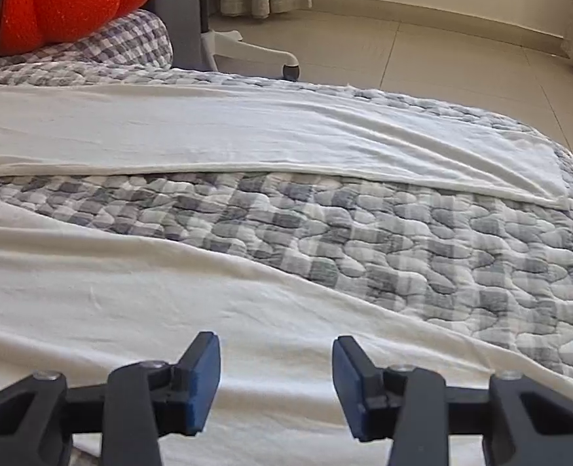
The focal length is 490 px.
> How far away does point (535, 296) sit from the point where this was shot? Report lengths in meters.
Around 0.249 meters.
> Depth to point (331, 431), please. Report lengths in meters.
Around 0.186 meters.
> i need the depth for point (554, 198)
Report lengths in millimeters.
Around 320 millimeters.
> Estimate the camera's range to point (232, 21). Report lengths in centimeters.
Around 199.8 centimeters.
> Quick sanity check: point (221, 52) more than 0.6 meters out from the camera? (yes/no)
Yes.
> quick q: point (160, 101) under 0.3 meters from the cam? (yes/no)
No.
